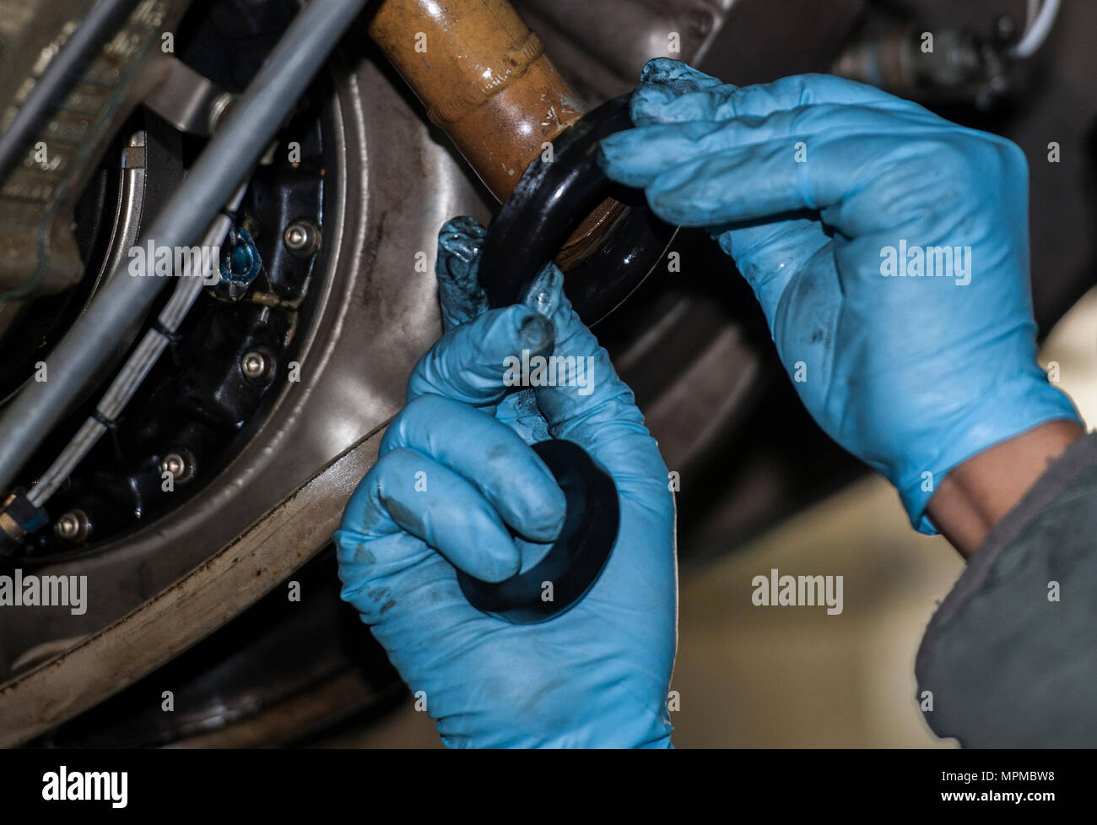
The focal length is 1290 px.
More than 30 cm wide: is that true of the blue nitrile glove seen at (497,491)?
Answer:
no
If I'm looking through this camera, how far away is the blue nitrile glove seen at (497,491)?
Answer:
Its depth is about 40.2 cm.
Along the viewing direction, how far away is the black o-ring gasket seen at (562,214)?
Answer:
38.8 cm, roughly.
